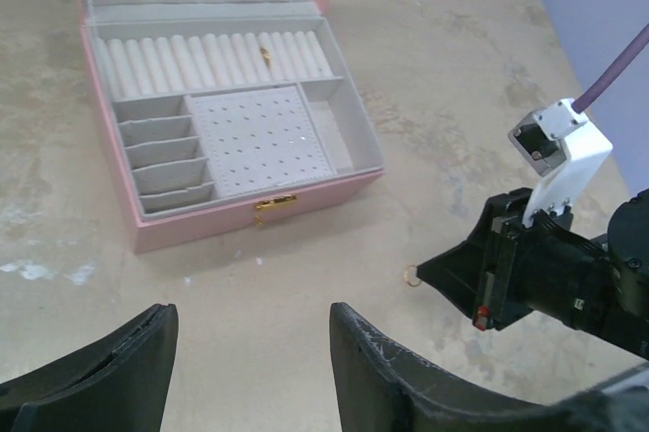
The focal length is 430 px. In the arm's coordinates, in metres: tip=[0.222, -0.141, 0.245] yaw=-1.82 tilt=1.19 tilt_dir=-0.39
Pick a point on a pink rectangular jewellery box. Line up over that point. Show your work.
Pink rectangular jewellery box: pixel (240, 142)
Going straight down, the gripper lands at: (172, 357)
Error right in the image ≈ 0.034 m
Error up in the image ≈ 0.169 m
Image right, in the arm's axes = (cos(yaw), sin(yaw)) = (cos(-1.82), sin(-1.82)) = (-0.247, -0.969)
Image up, in the arm's axes = (-sin(yaw), cos(yaw)) = (0.969, -0.247)
Move = error right · image right + error up · image up = 0.034 · (-0.247, -0.969) + 0.169 · (0.969, -0.247) = (0.155, -0.075) m
Goal = tip + move = (0.222, -0.141) + (0.155, -0.075) = (0.377, -0.216) m
Distance to move = √(0.155² + (-0.075)²) = 0.172 m
Lined up before moving (within 0.02 m)? 0.172 ≥ 0.02, so no
